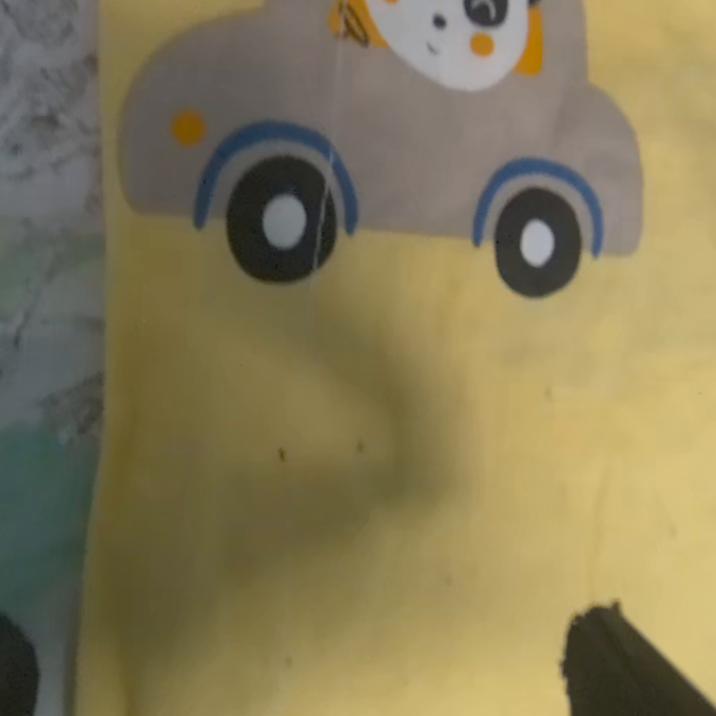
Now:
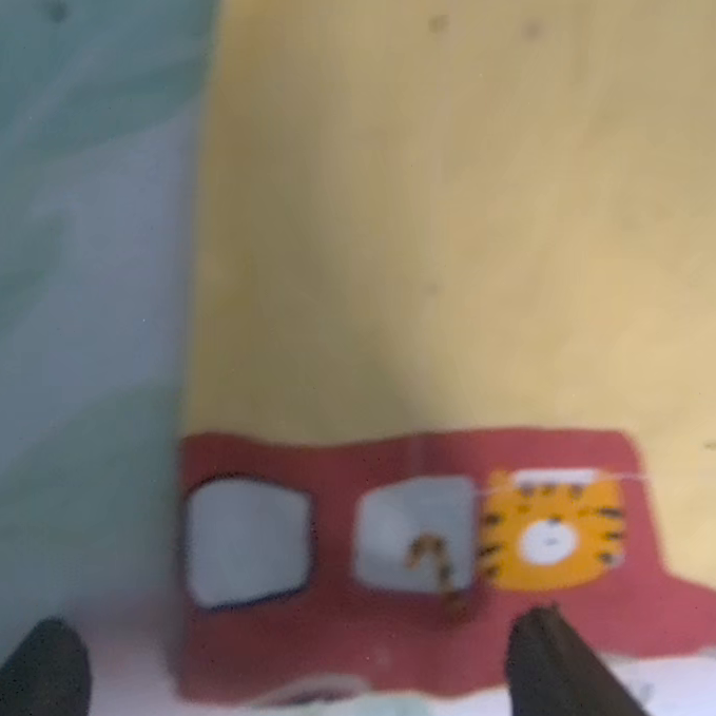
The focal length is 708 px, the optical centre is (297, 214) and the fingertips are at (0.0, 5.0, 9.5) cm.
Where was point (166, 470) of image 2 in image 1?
out of view
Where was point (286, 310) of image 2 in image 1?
[163, 708]
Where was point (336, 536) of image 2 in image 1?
out of view
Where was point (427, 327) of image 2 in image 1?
[284, 696]
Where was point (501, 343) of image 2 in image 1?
[350, 697]
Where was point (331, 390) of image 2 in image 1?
out of view
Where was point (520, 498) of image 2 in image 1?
out of view
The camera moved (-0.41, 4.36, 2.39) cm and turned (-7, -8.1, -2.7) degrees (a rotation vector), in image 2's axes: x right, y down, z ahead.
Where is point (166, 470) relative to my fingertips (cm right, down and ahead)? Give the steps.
Match in image 1: out of view, so can't triangulate
Depth by eye ≈ 9.0 cm
Right of the camera ≈ -1.7 cm
Down from the camera ≈ 3.0 cm
Offset = (right, down, depth) - fingertips = (-1.7, 3.0, 9.0) - (0.0, 5.0, 9.5) = (-1.7, -2.0, -0.5) cm
If I closed now, would that point be between the fingertips? no
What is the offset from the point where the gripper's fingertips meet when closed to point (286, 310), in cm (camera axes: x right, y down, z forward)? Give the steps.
Match in image 1: (163, 708)
Lens distortion: small, but non-square pixels can throw off triangulation
Depth by eye ≈ 8.9 cm
Right of the camera = (x - centre x) · depth / focal length = (286 - 297) · 8.9 / 708 = -0.1 cm
Down from the camera = (y - centre y) · depth / focal length = (310 - 214) · 8.9 / 708 = 1.2 cm
Offset = (right, down, depth) - fingertips = (-0.1, 1.2, 8.9) - (0.0, 5.0, 9.5) = (-0.1, -3.8, -0.6) cm
If I closed now, would that point be between the fingertips? no
